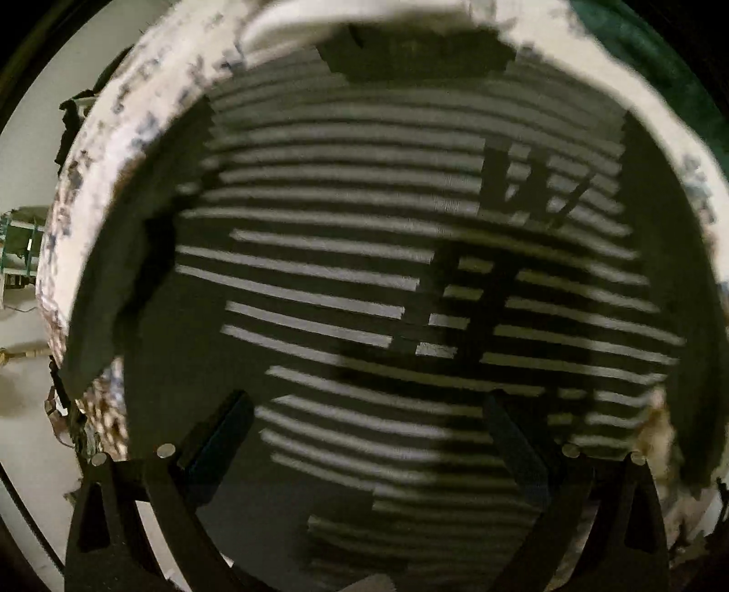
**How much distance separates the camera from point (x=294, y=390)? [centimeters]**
approximately 21.4 centimeters

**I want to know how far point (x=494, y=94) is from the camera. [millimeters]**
approximately 177 millimeters

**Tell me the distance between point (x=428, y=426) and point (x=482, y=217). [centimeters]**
approximately 16.0 centimeters

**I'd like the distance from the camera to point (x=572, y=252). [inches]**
approximately 6.7 inches

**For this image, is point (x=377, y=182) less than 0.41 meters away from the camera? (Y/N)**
Y

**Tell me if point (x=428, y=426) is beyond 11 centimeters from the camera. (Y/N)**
Y

